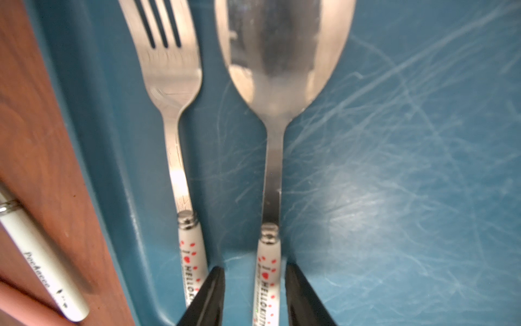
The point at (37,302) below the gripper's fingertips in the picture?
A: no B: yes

B

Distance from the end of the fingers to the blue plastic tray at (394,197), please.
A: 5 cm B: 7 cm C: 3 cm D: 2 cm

B

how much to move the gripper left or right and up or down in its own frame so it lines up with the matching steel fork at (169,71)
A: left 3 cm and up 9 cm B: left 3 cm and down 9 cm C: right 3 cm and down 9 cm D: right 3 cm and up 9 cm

A

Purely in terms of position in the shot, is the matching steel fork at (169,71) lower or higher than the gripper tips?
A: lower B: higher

B

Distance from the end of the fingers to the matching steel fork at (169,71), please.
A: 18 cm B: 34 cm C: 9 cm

C

